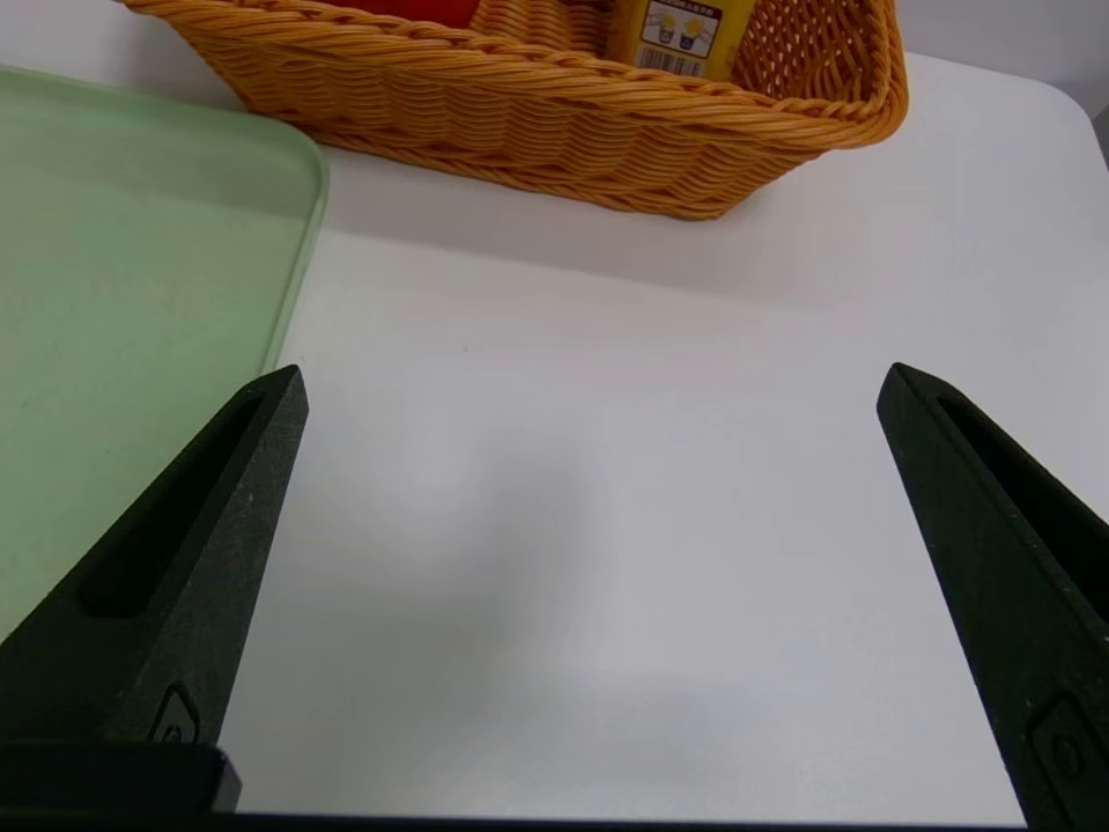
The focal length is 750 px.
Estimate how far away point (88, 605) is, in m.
0.073
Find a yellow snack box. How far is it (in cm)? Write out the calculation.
Location: (675, 36)
Opposite edges: (610, 40), (740, 40)
Size in the image = 740 − 610 = 130 px
Physical size ≈ 5.9 cm
Depth = focal length × physical size ÷ size in the image = 750 × 5.9 ÷ 130 = 34.0 cm
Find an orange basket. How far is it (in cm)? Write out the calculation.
Location: (490, 102)
Opposite edges: (249, 109), (906, 109)
Size in the image = 906 − 249 = 657 px
Physical size ≈ 26.0 cm
Depth = focal length × physical size ÷ size in the image = 750 × 26.0 ÷ 657 = 29.7 cm
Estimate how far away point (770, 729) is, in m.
0.246
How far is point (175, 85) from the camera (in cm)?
33.6
